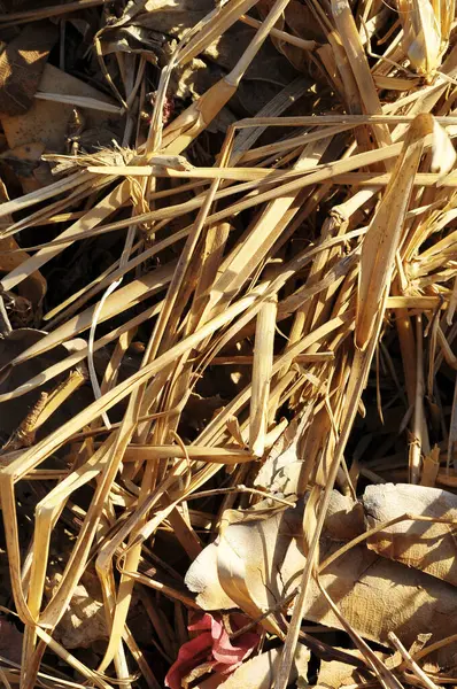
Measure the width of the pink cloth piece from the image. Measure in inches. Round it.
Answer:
1 in.
